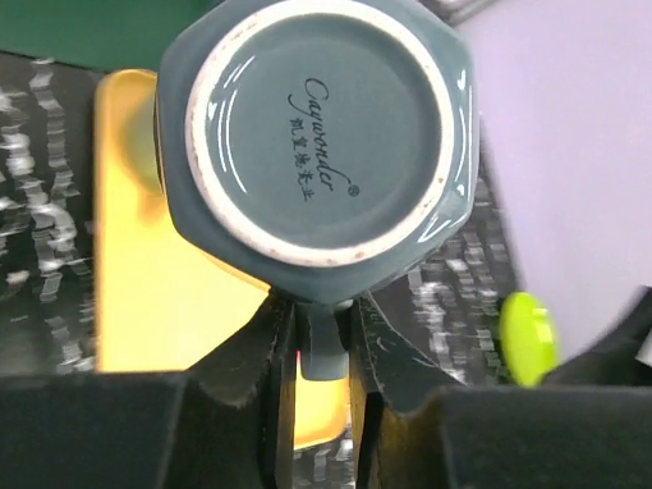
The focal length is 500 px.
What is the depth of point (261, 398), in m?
0.07
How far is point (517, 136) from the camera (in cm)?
86.0
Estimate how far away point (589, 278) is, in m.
0.78
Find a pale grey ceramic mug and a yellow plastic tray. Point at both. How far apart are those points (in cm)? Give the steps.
Pale grey ceramic mug: pixel (318, 124), depth ~ 10.8 cm
Yellow plastic tray: pixel (165, 295), depth ~ 37.1 cm
Difference in the image plane ~ 14.1 cm
Depth difference = 37.1 - 10.8 = 26.3 cm
Distance = sqrt(difference in the image plane**2 + depth difference**2) = sqrt(14.1**2 + 26.3**2) = 29.8 cm
